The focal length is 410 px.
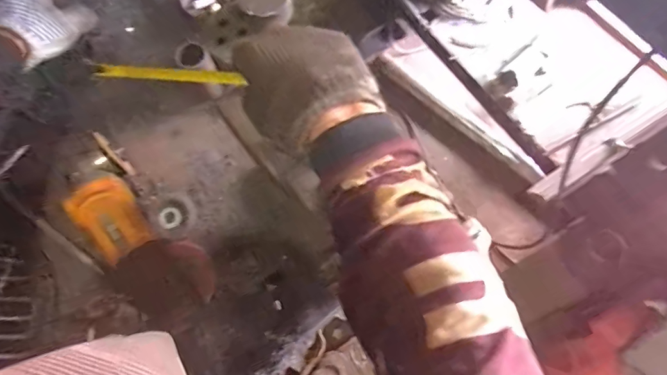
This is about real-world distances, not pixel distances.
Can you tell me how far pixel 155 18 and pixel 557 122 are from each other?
1.00 meters

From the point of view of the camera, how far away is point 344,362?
1.21 meters

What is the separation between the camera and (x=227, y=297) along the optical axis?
0.49 meters

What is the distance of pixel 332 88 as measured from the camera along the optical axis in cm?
30.3

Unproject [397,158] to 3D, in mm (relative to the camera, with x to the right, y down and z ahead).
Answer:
(46, -20, 291)

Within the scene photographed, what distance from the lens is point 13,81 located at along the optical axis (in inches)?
17.57

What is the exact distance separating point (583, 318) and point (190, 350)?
1101 millimetres

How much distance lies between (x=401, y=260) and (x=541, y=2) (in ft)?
5.36

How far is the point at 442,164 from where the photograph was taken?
1473mm

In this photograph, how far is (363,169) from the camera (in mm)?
284

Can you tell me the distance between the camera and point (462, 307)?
235 mm

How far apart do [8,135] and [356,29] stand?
1148 millimetres

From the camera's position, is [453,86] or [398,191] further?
[453,86]

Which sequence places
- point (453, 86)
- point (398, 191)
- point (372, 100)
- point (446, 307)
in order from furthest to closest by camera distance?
point (453, 86) → point (372, 100) → point (398, 191) → point (446, 307)

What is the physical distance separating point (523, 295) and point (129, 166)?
3.857 ft

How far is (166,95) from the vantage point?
585mm

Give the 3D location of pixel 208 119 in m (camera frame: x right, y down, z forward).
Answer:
(-0.177, -0.095, 0.579)

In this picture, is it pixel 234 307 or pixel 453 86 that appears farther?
pixel 453 86

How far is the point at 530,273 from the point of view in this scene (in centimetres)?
126.7

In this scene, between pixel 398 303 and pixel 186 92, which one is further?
pixel 186 92

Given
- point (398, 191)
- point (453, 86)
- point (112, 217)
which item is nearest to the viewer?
point (398, 191)

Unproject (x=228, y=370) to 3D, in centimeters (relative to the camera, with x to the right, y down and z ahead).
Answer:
(-12.0, 21.0, 47.0)

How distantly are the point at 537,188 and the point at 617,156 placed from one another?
21.0cm
